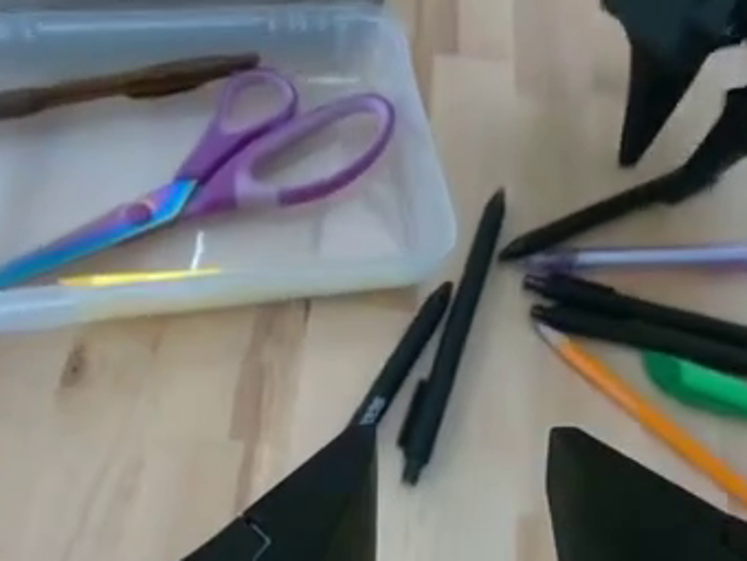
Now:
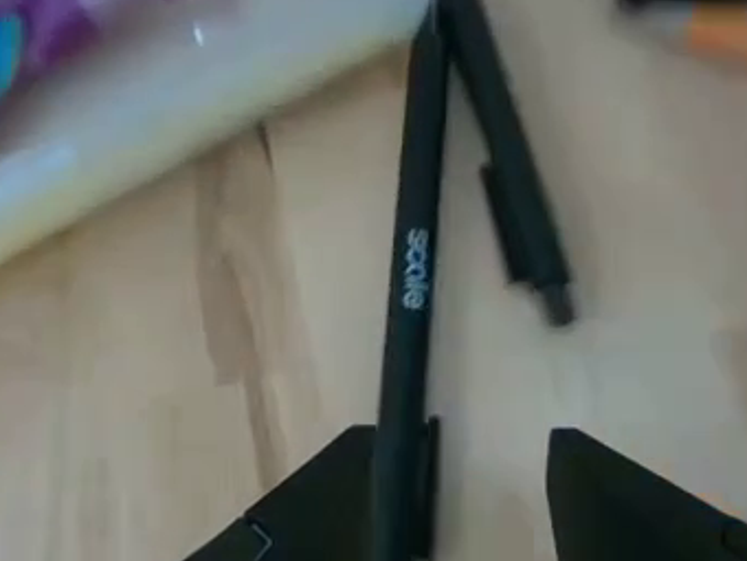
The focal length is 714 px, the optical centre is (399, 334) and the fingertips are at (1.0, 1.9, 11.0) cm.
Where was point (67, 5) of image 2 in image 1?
[227, 189]
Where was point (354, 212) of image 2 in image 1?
[345, 370]
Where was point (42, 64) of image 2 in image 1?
[195, 213]
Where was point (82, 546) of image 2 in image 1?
[110, 505]
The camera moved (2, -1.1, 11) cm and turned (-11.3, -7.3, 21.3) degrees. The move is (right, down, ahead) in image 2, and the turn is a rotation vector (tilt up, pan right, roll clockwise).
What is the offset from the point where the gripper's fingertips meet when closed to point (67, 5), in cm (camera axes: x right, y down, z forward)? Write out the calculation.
Same point in image 1: (227, 189)
Lens distortion: small
With the camera's turn undone = (227, 189) rotated by (11.3, 7.3, -21.3) degrees = (245, 103)
Parallax in x = 245 − 67 = 178 px
Pixels from centre = 245 − 399 = -154 px
Depth = (focal length × move right − pixels from centre × move ahead) ÷ parallax = (714 × 2 − (-154) × 11) ÷ 178 = (1428 − (-1694)) ÷ 178 = 3122 ÷ 178 = 17.5 cm
Right of the camera = (x − centre x) × depth ÷ focal length = (67 − 399) × 17.5 ÷ 714 = -8.1 cm
Down from the camera = (y − centre y) × depth ÷ focal length = (5 − 334) × 17.5 ÷ 714 = -8.1 cm
From the fingertips = (right, down, depth) − fingertips = (-8.1, -8.1, 17.5) − (1.0, 1.9, 11.0) = (-9.1, -10.0, 6.5) cm
Would closing now pinch that exact spot? no
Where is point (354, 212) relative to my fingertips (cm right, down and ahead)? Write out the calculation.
Same point in image 1: (345, 370)
Lens distortion: small
With the camera's turn undone = (345, 370) rotated by (11.3, 7.3, -21.3) degrees = (425, 232)
Parallax in x = 425 − 354 = 71 px
Pixels from centre = 425 − 399 = 26 px
Depth = (focal length × move right − pixels from centre × move ahead) ÷ parallax = (714 × 2 − 26 × 11) ÷ 71 = (1428 − 286) ÷ 71 = 1142 ÷ 71 = 16.1 cm
Right of the camera = (x − centre x) × depth ÷ focal length = (354 − 399) × 16.1 ÷ 714 = -1.0 cm
Down from the camera = (y − centre y) × depth ÷ focal length = (212 − 334) × 16.1 ÷ 714 = -2.8 cm
From the fingertips = (right, down, depth) − fingertips = (-1.0, -2.8, 16.1) − (1.0, 1.9, 11.0) = (-2.0, -4.7, 5.1) cm
Would closing now pinch that exact spot? no
